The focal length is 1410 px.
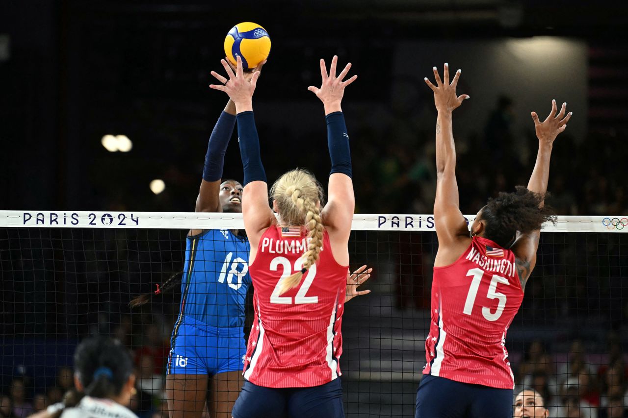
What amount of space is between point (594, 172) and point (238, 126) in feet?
51.2

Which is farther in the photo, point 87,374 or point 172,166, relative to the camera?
point 172,166

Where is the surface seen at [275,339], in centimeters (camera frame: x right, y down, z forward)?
(-20, 68, 737)

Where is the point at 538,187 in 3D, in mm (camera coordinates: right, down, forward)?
(1516, -142, 9531)

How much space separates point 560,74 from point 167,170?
6.68 m

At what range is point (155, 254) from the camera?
21687 millimetres

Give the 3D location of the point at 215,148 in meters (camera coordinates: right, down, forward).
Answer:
(-0.70, -0.43, 10.12)

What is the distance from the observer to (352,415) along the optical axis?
1834 centimetres

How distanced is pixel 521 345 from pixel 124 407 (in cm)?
1426

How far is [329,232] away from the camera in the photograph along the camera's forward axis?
24.5ft

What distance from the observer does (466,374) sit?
7.88 m

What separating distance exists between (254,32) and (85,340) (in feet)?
14.7

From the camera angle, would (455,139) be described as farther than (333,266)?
Yes

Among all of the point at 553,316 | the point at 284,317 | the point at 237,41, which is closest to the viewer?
the point at 284,317

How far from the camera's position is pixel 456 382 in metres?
7.88

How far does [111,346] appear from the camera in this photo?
19.4ft

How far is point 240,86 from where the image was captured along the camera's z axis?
8094mm

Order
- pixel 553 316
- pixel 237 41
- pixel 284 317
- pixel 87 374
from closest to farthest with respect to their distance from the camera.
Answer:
pixel 87 374, pixel 284 317, pixel 237 41, pixel 553 316

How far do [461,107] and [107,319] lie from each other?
22.6 ft

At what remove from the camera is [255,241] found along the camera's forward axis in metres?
7.48

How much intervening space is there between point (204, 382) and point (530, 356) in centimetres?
811

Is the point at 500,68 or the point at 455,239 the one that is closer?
the point at 455,239

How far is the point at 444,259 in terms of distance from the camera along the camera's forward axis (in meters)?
8.23
